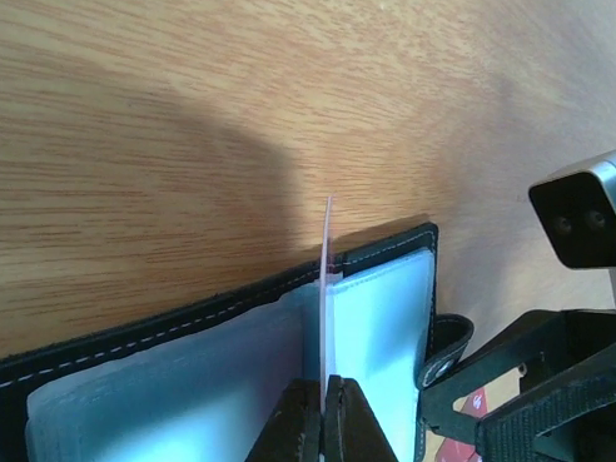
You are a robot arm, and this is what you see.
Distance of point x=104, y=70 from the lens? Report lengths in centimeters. 8.8 centimetres.
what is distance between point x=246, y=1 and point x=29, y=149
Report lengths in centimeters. 5.7 centimetres.
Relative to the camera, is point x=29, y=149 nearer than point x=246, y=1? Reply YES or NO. YES.
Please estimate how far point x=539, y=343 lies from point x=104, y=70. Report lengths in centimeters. 19.1 centimetres.
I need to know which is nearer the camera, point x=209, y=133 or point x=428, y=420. Point x=209, y=133.
